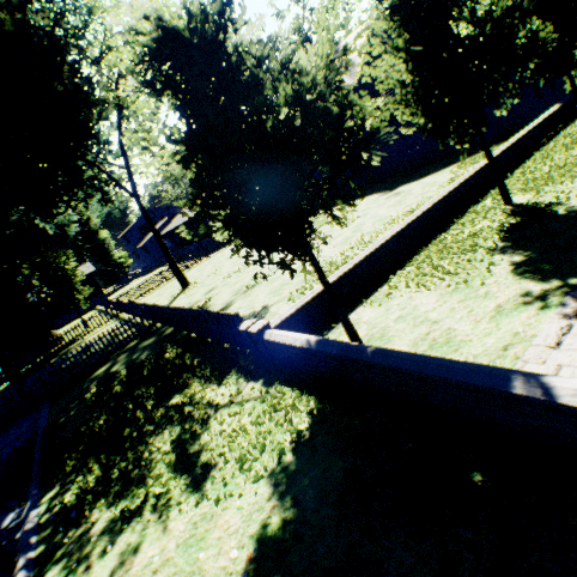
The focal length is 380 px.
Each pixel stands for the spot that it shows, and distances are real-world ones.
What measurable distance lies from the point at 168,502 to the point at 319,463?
9.19ft

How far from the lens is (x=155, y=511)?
662 cm

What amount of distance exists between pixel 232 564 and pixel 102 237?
2564 inches

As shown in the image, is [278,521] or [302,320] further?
[302,320]

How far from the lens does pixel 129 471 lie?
8081 mm

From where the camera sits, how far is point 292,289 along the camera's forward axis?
47.0ft

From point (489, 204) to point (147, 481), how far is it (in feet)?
39.7

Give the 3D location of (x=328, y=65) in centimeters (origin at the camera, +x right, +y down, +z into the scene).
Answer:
(68, -387, 633)

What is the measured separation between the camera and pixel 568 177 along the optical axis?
11088mm

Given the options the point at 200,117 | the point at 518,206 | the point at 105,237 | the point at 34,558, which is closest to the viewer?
the point at 200,117

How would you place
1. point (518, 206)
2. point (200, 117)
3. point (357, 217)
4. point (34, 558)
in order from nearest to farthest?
point (200, 117)
point (34, 558)
point (518, 206)
point (357, 217)

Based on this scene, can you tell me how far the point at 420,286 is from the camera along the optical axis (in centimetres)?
940

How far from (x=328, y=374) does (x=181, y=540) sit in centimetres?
350

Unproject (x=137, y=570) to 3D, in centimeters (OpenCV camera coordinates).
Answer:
(-215, 392, 566)

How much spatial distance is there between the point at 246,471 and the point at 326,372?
2.25 meters

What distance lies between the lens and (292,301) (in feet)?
42.9

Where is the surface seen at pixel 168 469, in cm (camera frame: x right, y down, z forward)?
(-228, 336, 742)

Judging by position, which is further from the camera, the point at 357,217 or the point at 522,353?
the point at 357,217

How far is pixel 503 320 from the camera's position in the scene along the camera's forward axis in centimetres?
676

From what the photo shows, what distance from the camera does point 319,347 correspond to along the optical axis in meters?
7.23

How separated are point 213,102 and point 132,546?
7.25 m

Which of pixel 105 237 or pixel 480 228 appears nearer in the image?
pixel 480 228

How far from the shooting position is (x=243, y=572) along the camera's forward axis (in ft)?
15.9
